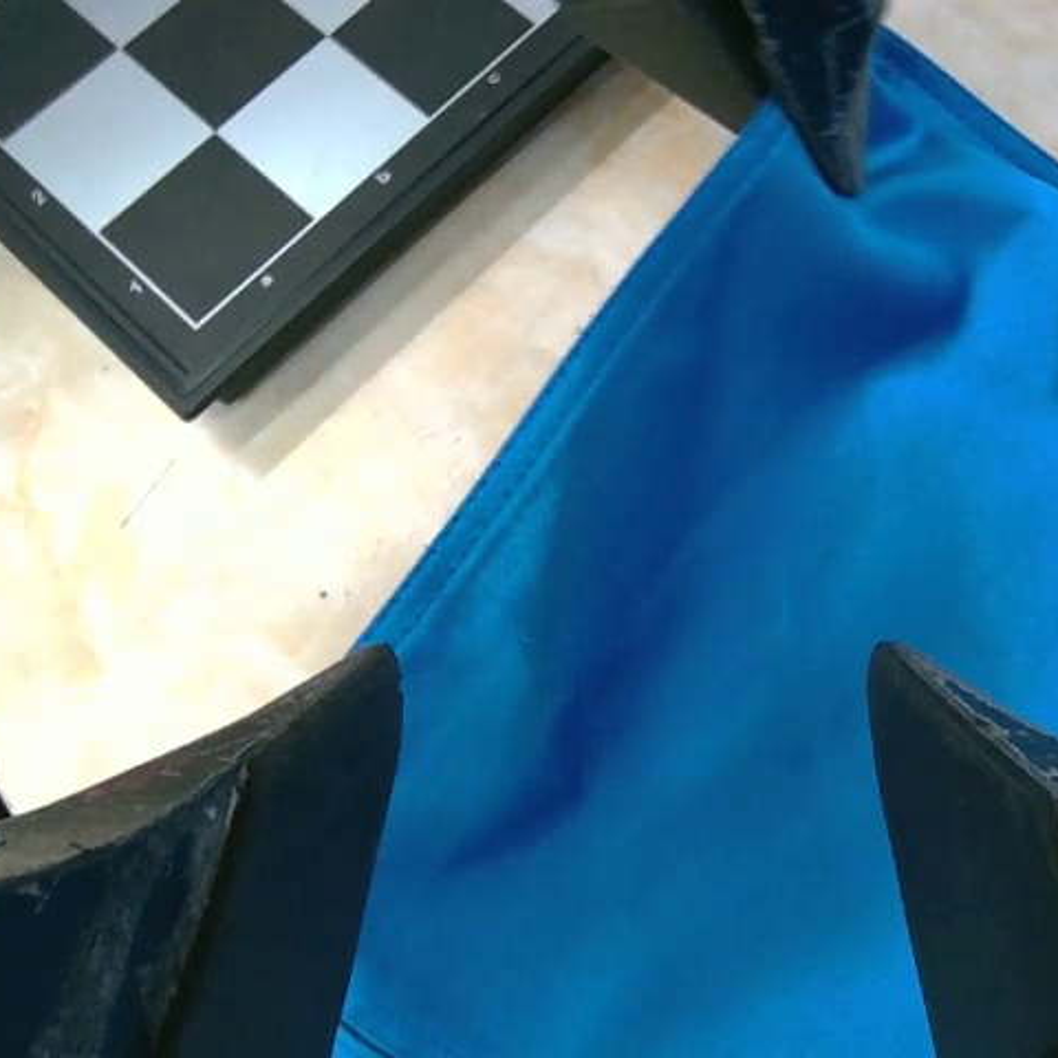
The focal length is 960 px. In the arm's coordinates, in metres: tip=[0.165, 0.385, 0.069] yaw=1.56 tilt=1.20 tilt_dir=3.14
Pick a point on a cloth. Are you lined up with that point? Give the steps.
Cloth: at (929, 419)
Going straight down, the gripper lands at: (645, 717)
Offset right in the picture ≈ 0.063 m
Offset up in the picture ≈ 0.065 m
Picture right, in the arm's axes = (cos(yaw), sin(yaw)) = (cos(1.56), sin(1.56)) = (0.011, 1.000)
Picture up, in the arm's axes = (-sin(yaw), cos(yaw)) = (-1.000, 0.011)
Move = offset right × picture right + offset up × picture up = 0.063 × (0.011, 1.000) + 0.065 × (-1.000, 0.011) = (-0.064, 0.064) m
Target = tip + move = (0.165, 0.385) + (-0.064, 0.064) = (0.101, 0.449) m
Distance to move = √((-0.064)² + 0.064²) = 0.091 m
Lined up (within 0.02 m)? 0.091 ≥ 0.02, so no
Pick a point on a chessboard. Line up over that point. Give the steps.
Chessboard: at (201, 153)
Going straight down, the gripper lands at: (645, 717)
Offset right in the picture ≈ -0.101 m
Offset up in the picture ≈ 0.125 m
Picture right, in the arm's axes = (cos(yaw), sin(yaw)) = (cos(1.56), sin(1.56)) = (0.011, 1.000)
Picture up, in the arm's axes = (-sin(yaw), cos(yaw)) = (-1.000, 0.011)
Move = offset right × picture right + offset up × picture up = -0.101 × (0.011, 1.000) + 0.125 × (-1.000, 0.011) = (-0.126, -0.100) m
Target = tip + move = (0.165, 0.385) + (-0.126, -0.100) = (0.039, 0.285) m
Distance to move = √((-0.126)² + (-0.100)²) = 0.161 m
Lined up before the move (within 0.02 m)? 0.161 ≥ 0.02, so no
